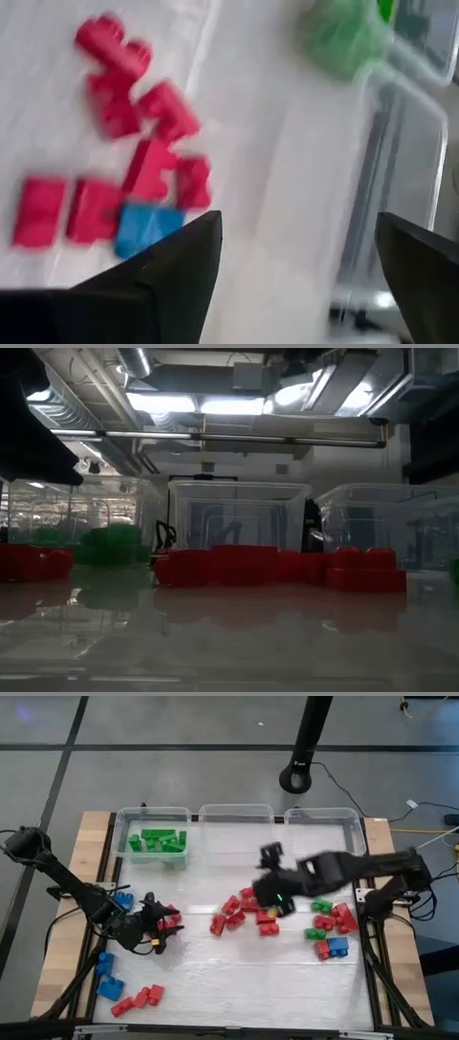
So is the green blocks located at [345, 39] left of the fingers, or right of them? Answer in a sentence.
To grasp the green blocks located at [345, 39], the jaws have to slide right.
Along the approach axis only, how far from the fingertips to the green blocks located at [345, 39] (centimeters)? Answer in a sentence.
In the pointing direction, the distance still to close between the jaws and the green blocks located at [345, 39] is 36.4 cm.
